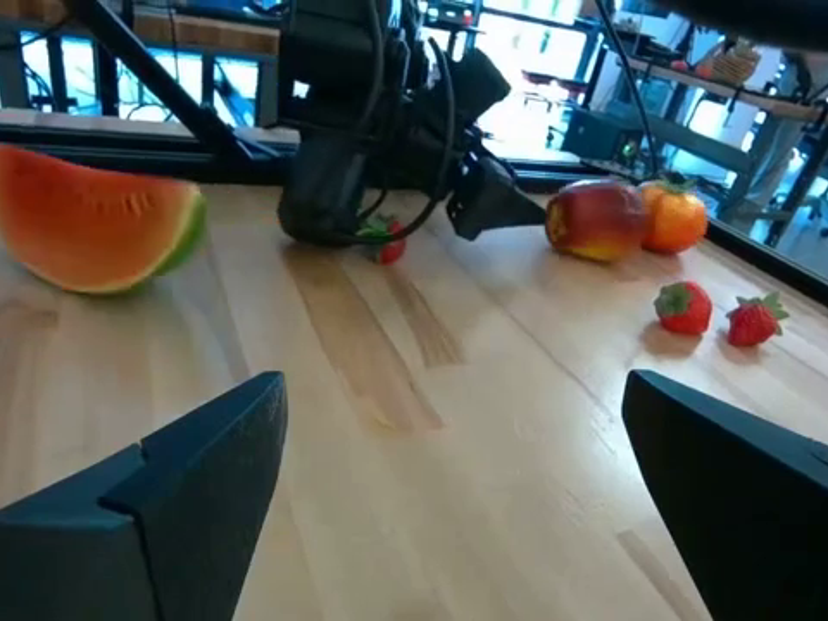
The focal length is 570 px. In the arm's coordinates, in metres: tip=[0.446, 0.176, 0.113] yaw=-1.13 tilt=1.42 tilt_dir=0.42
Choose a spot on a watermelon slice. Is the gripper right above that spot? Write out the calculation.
Watermelon slice: at (95, 218)
Going straight down, the gripper lands: below the picture
Offset right in the picture ≈ -0.175 m
Offset up in the picture ≈ 0.199 m
Picture right, in the arm's axes = (cos(yaw), sin(yaw)) = (cos(-1.13), sin(-1.13)) = (0.427, -0.904)
Picture up, in the arm's axes = (-sin(yaw), cos(yaw)) = (0.904, 0.427)
Move = offset right × picture right + offset up × picture up = -0.175 × (0.427, -0.904) + 0.199 × (0.904, 0.427) = (0.105, 0.243) m
Goal = tip + move = (0.446, 0.176) + (0.105, 0.243) = (0.551, 0.419) m
Distance to move = √(0.105² + 0.243²) = 0.265 m
Lined up (within 0.02 m)? 0.265 ≥ 0.02, so no
